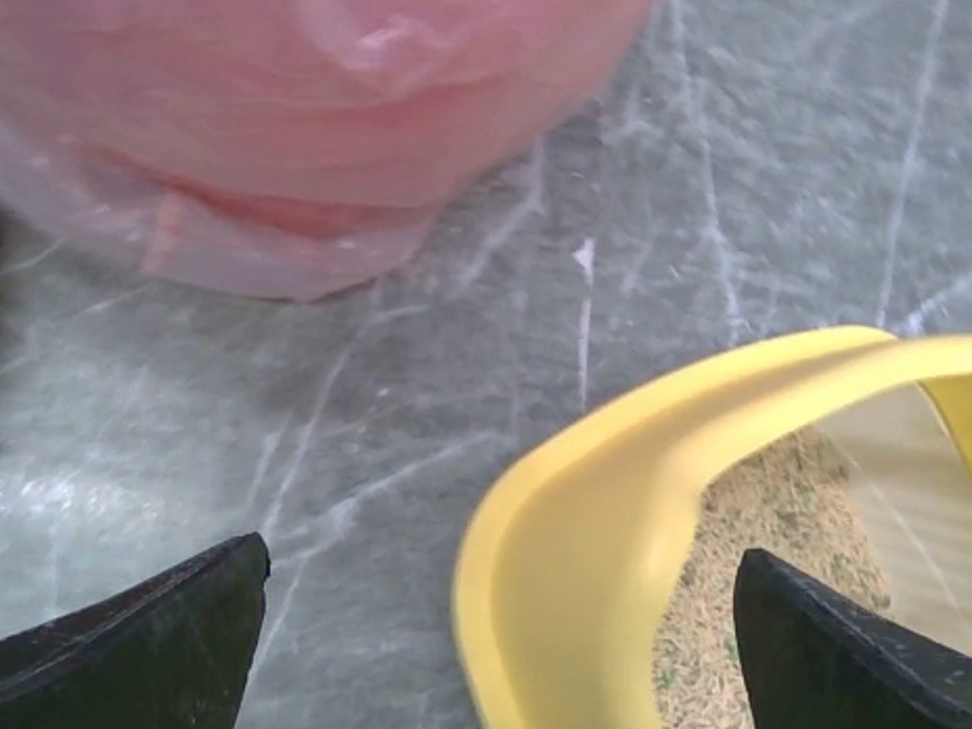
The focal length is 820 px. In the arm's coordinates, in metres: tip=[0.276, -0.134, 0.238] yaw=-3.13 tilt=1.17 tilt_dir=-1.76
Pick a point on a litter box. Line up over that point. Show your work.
Litter box: at (945, 426)
Spot straight below the gripper: (299, 619)
Error right in the image: about 0.286 m
Error up in the image: about 0.098 m
Image right, in the arm's axes = (cos(yaw), sin(yaw)) = (cos(-3.13), sin(-3.13)) = (-1.000, -0.012)
Image up, in the arm's axes = (-sin(yaw), cos(yaw)) = (0.012, -1.000)
Move = error right * image right + error up * image up = 0.286 * (-1.000, -0.012) + 0.098 * (0.012, -1.000) = (-0.285, -0.101) m
New position = tip + move = (0.276, -0.134) + (-0.285, -0.101) = (-0.009, -0.235) m
Distance to move = sqrt((-0.285)^2 + (-0.101)^2) = 0.302 m
Lined up to begin with (within 0.02 m)? 0.302 >= 0.02, so no
